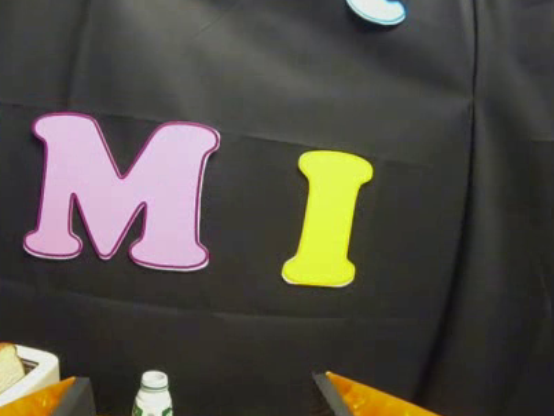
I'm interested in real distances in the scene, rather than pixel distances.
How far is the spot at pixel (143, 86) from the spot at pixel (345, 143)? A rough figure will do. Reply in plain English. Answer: In the real scene, the spot at pixel (143, 86) and the spot at pixel (345, 143) are separated by 44 cm, point to point.
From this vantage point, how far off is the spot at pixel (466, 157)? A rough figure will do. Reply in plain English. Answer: The spot at pixel (466, 157) sits 102 cm from the camera.
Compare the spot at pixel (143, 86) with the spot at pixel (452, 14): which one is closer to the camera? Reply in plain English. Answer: In the comparison between the spot at pixel (143, 86) and the spot at pixel (452, 14), the closer to the camera is the spot at pixel (143, 86).
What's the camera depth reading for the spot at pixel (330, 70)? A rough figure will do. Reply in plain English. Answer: The z-distance from the camera to the spot at pixel (330, 70) is 92 cm.
